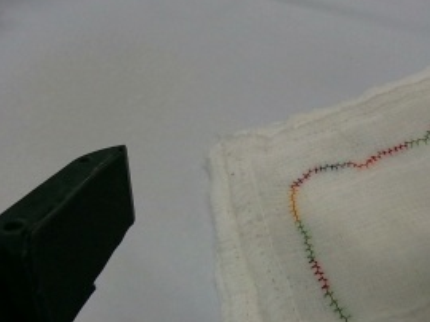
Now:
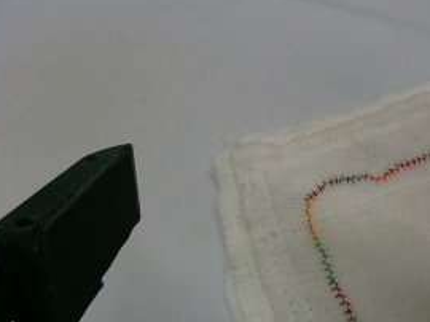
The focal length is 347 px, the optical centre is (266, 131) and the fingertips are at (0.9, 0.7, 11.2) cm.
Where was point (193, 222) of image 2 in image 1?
[186, 210]
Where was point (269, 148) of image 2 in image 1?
[258, 139]
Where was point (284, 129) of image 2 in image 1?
[274, 123]
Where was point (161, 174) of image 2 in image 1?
[159, 168]
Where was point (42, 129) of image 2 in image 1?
[52, 131]
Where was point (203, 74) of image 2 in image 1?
[201, 75]
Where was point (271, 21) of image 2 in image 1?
[268, 25]
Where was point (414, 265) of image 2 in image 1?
[391, 243]
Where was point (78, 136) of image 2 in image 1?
[85, 136]
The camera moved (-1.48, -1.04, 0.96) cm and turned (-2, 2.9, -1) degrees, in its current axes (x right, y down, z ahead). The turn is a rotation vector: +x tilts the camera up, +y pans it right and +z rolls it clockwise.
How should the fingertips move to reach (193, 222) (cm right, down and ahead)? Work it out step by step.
In image 1: (186, 210)
Lens distortion: small
With the camera's turn undone = (186, 210) rotated by (2, -2.9, 1) degrees = (167, 197)
Disparity in x = 167 - 193 = -26 px
Pixels from centre = 167 - 266 = -99 px
Depth = (focal length · move right - pixels from centre · move ahead) / disparity = (347 · (-1.48) - (-99) · 0.96) / (-26) = (-513.56 - (-95.04)) / (-26) = -418.52 / (-26) = 16.1 cm
Right of the camera = (x - centre x) · depth / focal length = (193 - 266) · 16.1 / 347 = -3.4 cm
Down from the camera = (y - centre y) · depth / focal length = (222 - 131) · 16.1 / 347 = 4.2 cm
Offset = (right, down, depth) - fingertips = (-3.4, 4.2, 16.1) - (0.9, 0.7, 11.2) = (-4.3, 3.5, 4.9) cm
Between the fingers? no
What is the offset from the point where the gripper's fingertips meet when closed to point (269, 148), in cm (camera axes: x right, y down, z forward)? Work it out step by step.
In image 1: (258, 139)
Lens distortion: small
With the camera's turn undone = (258, 139) rotated by (2, -2.9, 1) degrees = (240, 127)
Disparity in x = 240 - 269 = -29 px
Pixels from centre = 240 - 266 = -26 px
Depth = (focal length · move right - pixels from centre · move ahead) / disparity = (347 · (-1.48) - (-26) · 0.96) / (-29) = (-513.56 - (-24.96)) / (-29) = -488.6 / (-29) = 16.8 cm
Right of the camera = (x - centre x) · depth / focal length = (269 - 266) · 16.8 / 347 = 0.1 cm
Down from the camera = (y - centre y) · depth / focal length = (148 - 131) · 16.8 / 347 = 0.8 cm
Offset = (right, down, depth) - fingertips = (0.1, 0.8, 16.8) - (0.9, 0.7, 11.2) = (-0.8, 0.1, 5.6) cm
Between the fingers? no
